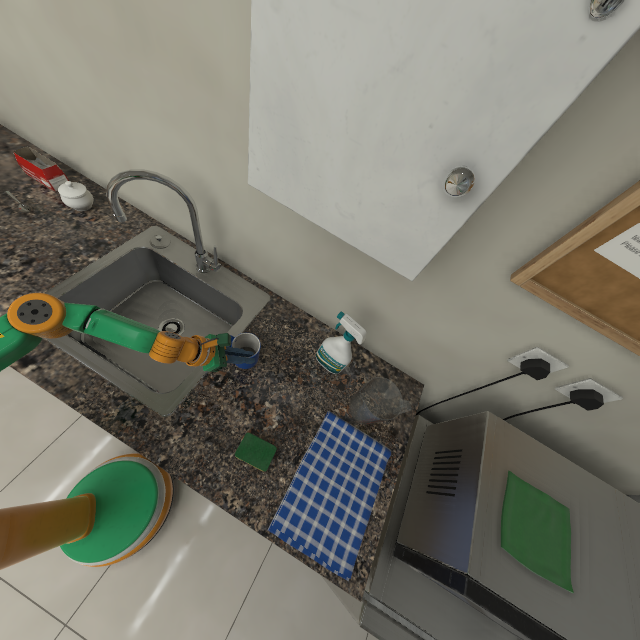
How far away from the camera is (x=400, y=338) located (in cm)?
83.9

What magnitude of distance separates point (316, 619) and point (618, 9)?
196.3 cm

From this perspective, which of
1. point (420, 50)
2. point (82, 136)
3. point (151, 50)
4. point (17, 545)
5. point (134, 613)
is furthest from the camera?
point (134, 613)

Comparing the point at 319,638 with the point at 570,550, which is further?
the point at 319,638

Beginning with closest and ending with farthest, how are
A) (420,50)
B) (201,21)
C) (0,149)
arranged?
(420,50), (201,21), (0,149)

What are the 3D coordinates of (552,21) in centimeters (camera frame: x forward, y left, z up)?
(21.8, -19.4, 24.9)

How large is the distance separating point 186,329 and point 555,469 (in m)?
1.211

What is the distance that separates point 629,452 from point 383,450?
67.2cm

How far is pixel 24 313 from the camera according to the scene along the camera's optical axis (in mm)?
435

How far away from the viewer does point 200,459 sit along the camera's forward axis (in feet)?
2.226

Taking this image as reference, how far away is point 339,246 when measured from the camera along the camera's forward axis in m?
0.688

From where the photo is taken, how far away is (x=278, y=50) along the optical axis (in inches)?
12.61

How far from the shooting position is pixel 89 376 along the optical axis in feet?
2.317

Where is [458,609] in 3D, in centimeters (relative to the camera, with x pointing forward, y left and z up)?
(70.2, -37.3, -77.9)

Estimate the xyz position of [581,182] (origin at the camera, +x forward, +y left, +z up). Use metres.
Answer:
(0.388, -0.389, 0.205)

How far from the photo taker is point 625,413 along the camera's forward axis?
25.22 inches

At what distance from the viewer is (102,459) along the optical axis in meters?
1.318

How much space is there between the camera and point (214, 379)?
0.784m

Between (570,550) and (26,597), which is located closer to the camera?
(570,550)

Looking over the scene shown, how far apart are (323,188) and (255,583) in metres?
1.705

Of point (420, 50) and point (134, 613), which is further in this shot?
point (134, 613)

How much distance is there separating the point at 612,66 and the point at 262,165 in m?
0.465

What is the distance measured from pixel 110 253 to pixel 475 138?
1078 millimetres
